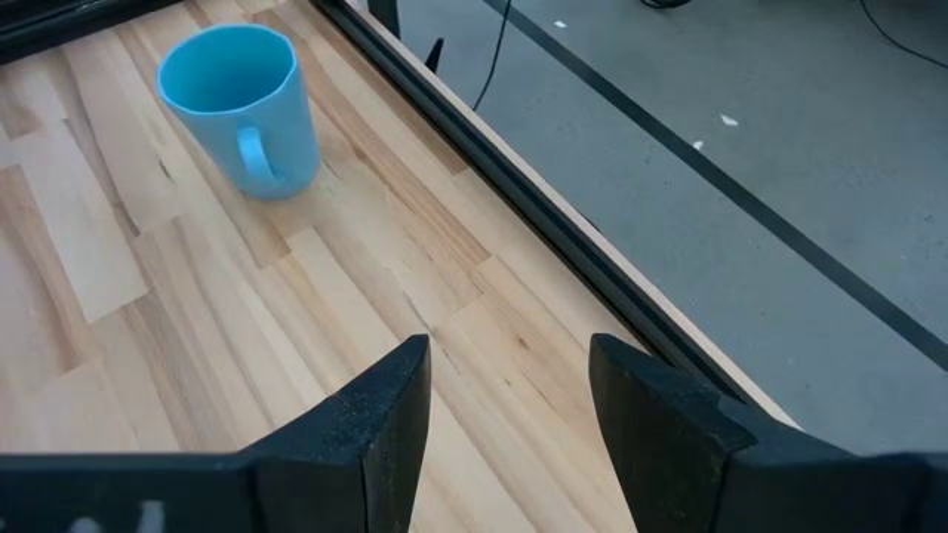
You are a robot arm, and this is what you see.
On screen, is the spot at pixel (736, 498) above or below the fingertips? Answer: In the picture, the spot at pixel (736, 498) is below the fingertips.
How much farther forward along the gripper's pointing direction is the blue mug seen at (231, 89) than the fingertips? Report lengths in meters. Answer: The blue mug seen at (231, 89): 0.288 meters.
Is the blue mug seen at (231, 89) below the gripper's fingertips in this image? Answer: No.
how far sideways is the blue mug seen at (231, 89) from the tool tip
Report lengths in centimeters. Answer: Maybe 19.4 centimeters to the left.
